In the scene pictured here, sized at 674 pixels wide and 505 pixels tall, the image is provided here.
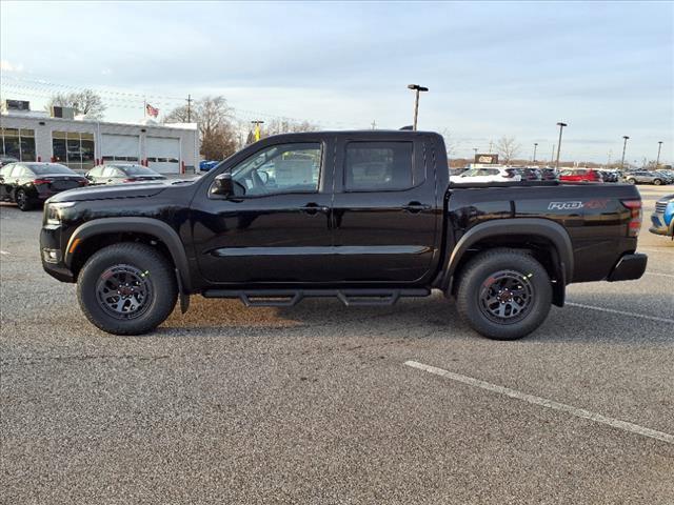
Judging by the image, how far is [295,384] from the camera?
3965 millimetres

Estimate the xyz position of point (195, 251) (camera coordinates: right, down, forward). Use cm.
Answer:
(-128, 0, 487)

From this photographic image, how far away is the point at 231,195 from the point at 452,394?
2.51 m

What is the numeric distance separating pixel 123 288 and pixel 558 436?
381cm

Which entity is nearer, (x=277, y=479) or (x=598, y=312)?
(x=277, y=479)

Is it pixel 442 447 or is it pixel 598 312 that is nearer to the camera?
pixel 442 447

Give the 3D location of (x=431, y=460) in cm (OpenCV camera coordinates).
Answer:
(52, 115, 297)

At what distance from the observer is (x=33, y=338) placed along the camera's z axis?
488 centimetres

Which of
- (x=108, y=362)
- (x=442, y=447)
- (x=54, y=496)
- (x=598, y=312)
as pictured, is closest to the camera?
(x=54, y=496)

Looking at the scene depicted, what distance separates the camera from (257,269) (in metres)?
4.91

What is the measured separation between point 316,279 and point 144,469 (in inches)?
96.6

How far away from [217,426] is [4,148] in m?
39.5

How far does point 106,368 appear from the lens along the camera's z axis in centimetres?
422

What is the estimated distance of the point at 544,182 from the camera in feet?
17.0

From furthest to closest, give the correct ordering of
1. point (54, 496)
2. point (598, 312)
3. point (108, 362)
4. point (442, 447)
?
point (598, 312) > point (108, 362) > point (442, 447) > point (54, 496)

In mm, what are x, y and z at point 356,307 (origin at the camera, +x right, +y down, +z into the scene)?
(221, 628, 6117)

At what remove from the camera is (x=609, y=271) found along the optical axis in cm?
504

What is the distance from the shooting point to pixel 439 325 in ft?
18.0

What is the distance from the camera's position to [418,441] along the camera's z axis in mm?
3172

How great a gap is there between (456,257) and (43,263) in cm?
386

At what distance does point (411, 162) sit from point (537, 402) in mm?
2338

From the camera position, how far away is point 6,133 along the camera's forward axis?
35562mm
